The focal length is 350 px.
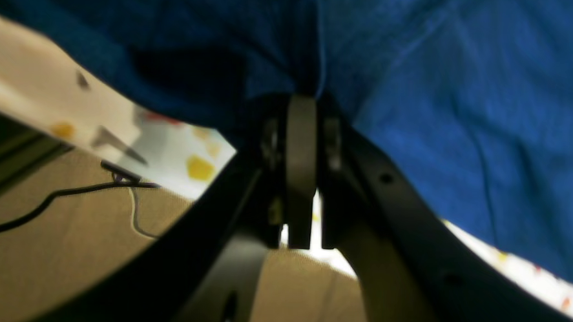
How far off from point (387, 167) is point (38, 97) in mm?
146

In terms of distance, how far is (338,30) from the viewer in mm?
131

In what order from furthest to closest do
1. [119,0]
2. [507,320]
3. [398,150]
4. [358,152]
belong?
[398,150]
[119,0]
[358,152]
[507,320]

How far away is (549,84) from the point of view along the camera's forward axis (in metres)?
0.151

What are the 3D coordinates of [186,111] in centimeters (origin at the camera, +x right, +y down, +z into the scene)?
(-3.9, -1.9, 14.2)

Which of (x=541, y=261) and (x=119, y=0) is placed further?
(x=541, y=261)

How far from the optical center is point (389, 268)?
0.223 ft

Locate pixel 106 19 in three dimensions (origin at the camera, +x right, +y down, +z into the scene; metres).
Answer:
(-0.064, -0.051, 0.128)

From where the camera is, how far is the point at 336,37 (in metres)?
0.132

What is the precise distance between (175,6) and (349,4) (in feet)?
0.205

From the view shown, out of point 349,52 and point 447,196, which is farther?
point 447,196

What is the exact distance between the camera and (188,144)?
0.167m

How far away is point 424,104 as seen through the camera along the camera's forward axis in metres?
0.154

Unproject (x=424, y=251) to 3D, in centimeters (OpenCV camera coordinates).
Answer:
(2.4, 1.6, 6.1)

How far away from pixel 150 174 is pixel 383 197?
0.124 m

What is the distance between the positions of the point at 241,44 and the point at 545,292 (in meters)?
0.246

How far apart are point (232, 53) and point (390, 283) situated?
0.099 meters

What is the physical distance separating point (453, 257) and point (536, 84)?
13.4cm

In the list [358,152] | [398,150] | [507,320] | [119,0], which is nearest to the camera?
[507,320]

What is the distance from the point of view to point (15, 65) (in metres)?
0.147

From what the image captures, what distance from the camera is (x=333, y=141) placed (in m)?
0.093

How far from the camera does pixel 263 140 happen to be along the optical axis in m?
0.094

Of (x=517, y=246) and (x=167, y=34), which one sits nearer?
(x=167, y=34)
